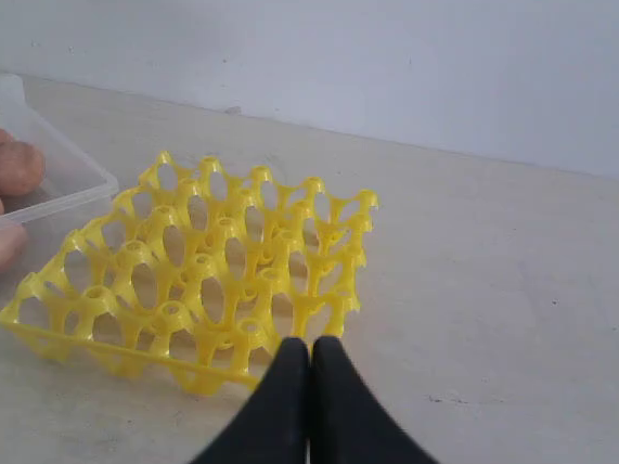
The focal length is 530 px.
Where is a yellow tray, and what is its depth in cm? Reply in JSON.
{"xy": [172, 311], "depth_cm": 32.7}
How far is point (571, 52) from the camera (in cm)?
57.8
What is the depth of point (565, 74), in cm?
59.1
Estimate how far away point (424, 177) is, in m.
0.60
